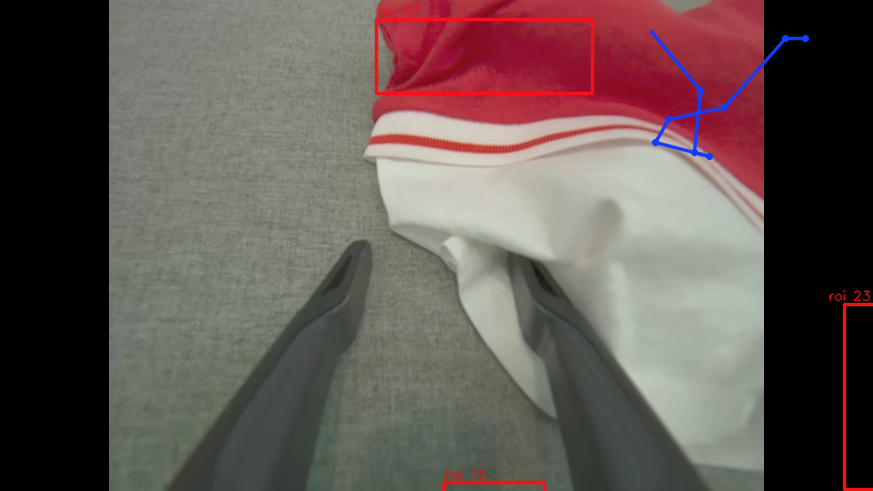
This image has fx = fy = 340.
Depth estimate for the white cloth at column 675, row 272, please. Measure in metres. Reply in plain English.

The depth is 0.081 m.

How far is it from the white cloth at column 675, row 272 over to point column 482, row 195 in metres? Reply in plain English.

About 0.052 m.

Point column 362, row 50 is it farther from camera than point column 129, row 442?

Yep.

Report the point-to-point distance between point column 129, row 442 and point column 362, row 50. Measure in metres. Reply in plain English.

Close to 0.150 m.

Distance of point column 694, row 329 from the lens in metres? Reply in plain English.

Looks like 0.083 m.

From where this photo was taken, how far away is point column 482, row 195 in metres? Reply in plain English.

It's about 0.097 m away.

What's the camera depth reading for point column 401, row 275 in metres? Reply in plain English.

Estimated at 0.096 m.

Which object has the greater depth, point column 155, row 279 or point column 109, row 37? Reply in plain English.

point column 109, row 37

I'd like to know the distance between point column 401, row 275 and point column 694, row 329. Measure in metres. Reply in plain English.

Somewhere around 0.076 m.

